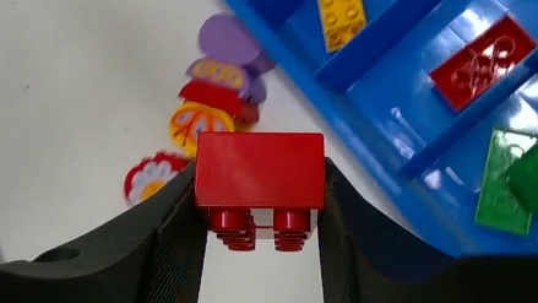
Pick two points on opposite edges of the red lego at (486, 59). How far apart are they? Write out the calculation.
Actual span ≈ 6.4 cm
Endpoints: (441, 94), (524, 31)
Span in pixels = √((524 − 441)² + (94 − 31)²) = 104 px
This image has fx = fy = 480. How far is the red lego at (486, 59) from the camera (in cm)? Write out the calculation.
Distance = focal length × actual span ÷ span in pixels = 480 × 6.4 ÷ 104 = 29.5 cm
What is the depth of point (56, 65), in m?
0.516
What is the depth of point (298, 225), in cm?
11.7
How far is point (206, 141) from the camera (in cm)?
11.9
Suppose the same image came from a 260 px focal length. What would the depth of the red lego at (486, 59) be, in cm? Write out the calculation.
Distance = focal length × actual span ÷ span in pixels = 260 × 6.4 ÷ 104 = 16.0 cm
